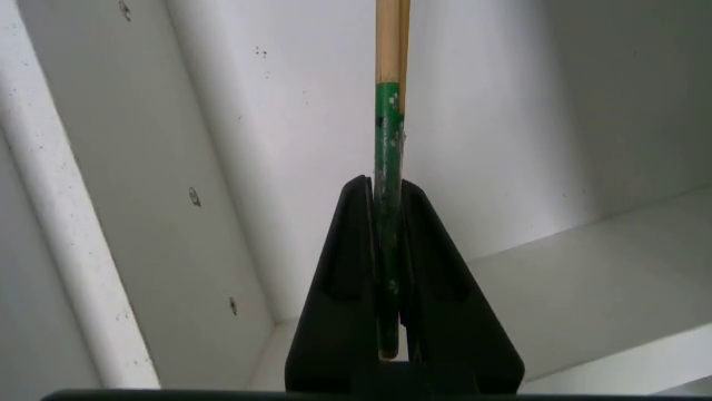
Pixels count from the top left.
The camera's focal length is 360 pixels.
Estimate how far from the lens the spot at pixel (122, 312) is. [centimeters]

12.2 centimetres.

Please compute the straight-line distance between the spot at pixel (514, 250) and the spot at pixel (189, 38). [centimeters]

25.9 centimetres.

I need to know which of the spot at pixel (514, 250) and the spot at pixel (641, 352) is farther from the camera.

The spot at pixel (514, 250).

